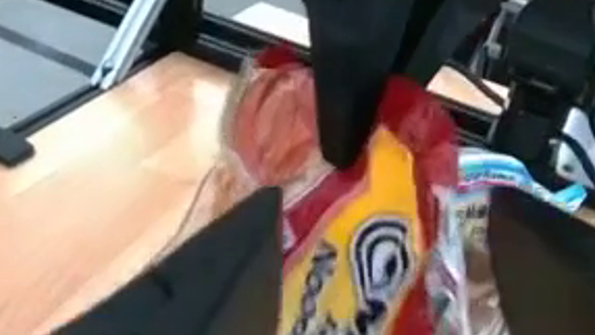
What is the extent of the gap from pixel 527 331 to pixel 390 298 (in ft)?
0.15

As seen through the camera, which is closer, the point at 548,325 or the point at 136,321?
the point at 136,321

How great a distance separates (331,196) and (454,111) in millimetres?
515

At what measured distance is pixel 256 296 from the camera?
82 millimetres

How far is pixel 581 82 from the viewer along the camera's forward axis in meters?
0.54

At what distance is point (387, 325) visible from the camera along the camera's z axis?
13.5cm

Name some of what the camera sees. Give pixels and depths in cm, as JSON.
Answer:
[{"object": "packet", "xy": [369, 281], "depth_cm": 13.8}]

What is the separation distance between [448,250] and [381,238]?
14mm

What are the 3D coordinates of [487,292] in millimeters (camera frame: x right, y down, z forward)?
(131, 85, 467)

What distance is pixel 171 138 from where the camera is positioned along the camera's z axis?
1.867 ft

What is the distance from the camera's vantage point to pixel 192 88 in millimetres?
642

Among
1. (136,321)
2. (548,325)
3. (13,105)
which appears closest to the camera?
(136,321)

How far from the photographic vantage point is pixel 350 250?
142 mm

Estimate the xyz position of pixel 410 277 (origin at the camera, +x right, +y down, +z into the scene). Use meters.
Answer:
(0.023, 0.022, 0.137)

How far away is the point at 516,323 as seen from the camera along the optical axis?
9.5cm

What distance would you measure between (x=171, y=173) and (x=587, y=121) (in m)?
0.36

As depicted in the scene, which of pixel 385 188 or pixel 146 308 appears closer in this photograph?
pixel 146 308

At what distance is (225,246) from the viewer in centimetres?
8.3
